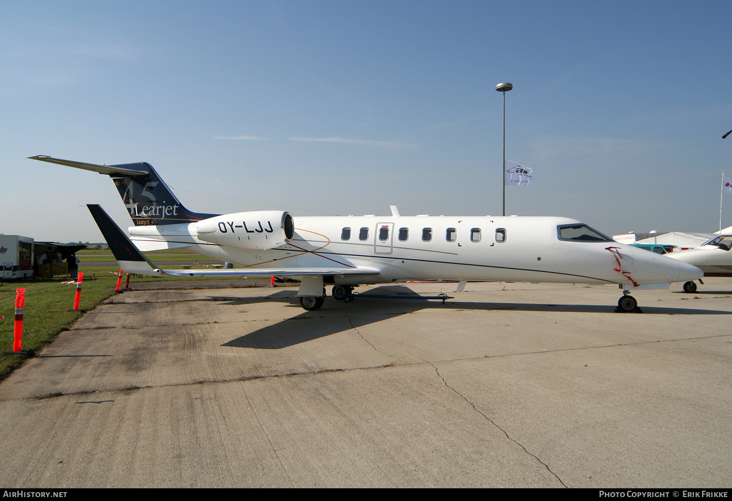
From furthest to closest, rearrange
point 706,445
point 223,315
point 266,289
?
point 266,289
point 223,315
point 706,445

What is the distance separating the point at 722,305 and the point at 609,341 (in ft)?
25.6

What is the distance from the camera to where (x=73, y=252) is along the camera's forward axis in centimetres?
2756

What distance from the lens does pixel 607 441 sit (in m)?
3.65

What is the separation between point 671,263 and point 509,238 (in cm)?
400

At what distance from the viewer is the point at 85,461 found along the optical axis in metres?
3.35

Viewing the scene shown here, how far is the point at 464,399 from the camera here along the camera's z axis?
469cm

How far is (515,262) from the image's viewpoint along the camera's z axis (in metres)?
10.8

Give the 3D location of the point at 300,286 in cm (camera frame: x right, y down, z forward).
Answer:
(-186, 103, 1129)

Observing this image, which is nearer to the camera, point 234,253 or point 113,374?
point 113,374

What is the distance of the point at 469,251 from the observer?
11.1m

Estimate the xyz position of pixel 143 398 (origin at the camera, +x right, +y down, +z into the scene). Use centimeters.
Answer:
(-265, 177, 475)

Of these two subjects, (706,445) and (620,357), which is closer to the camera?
(706,445)

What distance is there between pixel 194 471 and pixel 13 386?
372cm

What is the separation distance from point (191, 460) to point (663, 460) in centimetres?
394

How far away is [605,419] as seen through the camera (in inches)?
161

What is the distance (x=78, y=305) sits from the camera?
10.9 meters

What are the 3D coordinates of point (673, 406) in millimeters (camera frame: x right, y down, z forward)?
(3427, 1734, 4434)

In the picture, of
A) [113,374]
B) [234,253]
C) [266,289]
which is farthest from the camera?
[266,289]

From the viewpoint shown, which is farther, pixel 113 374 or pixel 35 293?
pixel 35 293

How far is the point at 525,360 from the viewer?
6.24 meters

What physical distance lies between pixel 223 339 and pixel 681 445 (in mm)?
7060

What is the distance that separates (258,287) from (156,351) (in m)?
10.9
